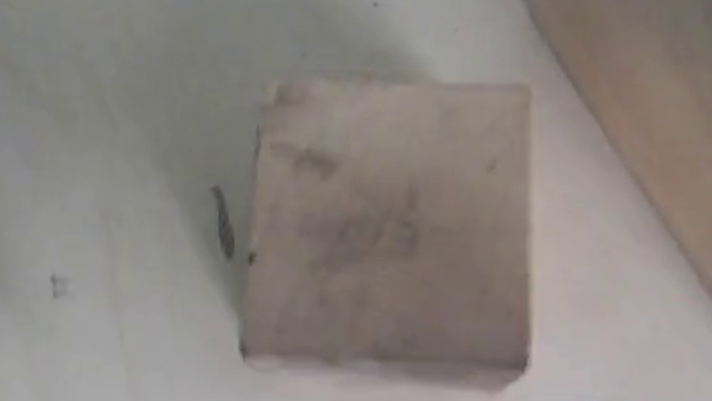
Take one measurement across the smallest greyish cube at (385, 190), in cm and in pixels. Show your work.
Real span ~ 4.0 cm
Edges: (379, 363), (389, 82)
Apparent span = sqrt((389 - 379)**2 + (363 - 82)**2) = 281 px
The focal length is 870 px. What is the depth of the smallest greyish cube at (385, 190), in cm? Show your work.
Depth = focal length * real span / apparent span = 870 * 4.0 / 281 = 12.4 cm
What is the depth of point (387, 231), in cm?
11.9
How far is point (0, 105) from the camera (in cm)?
17.1
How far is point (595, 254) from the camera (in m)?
0.16
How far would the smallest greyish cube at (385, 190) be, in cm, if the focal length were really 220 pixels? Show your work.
Depth = focal length * real span / apparent span = 220 * 4.0 / 281 = 3.1 cm
